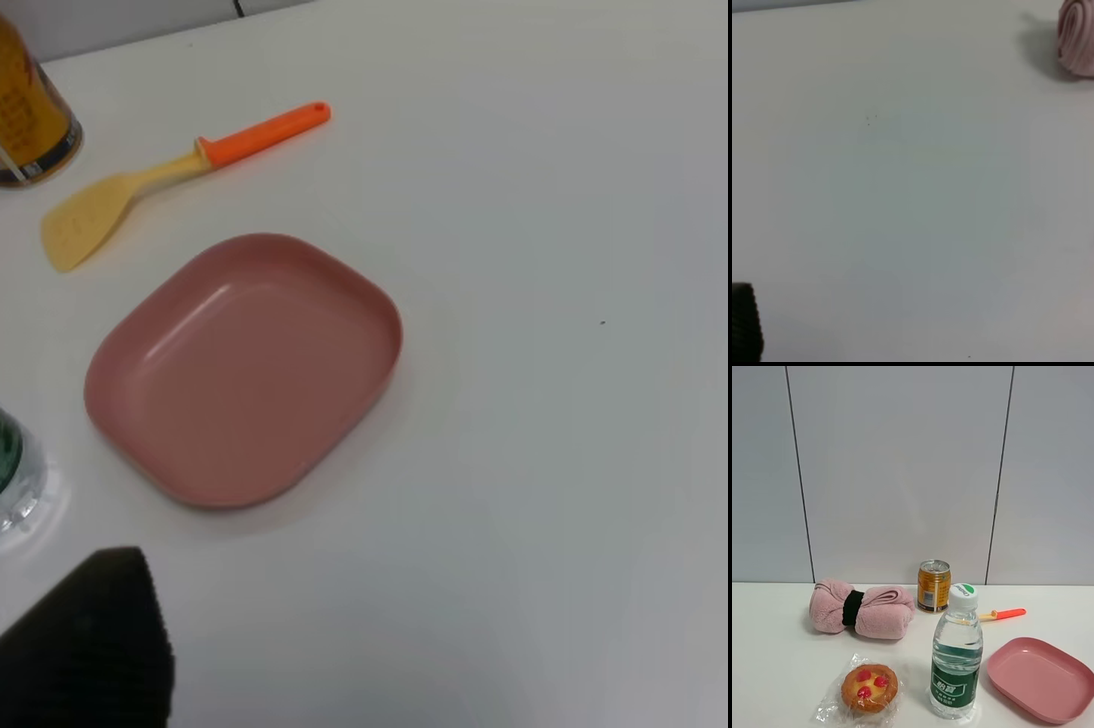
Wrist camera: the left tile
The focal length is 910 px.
Tell me how wide the plate near 242,366 is. I need it in centimetres. Just the number. 14.7
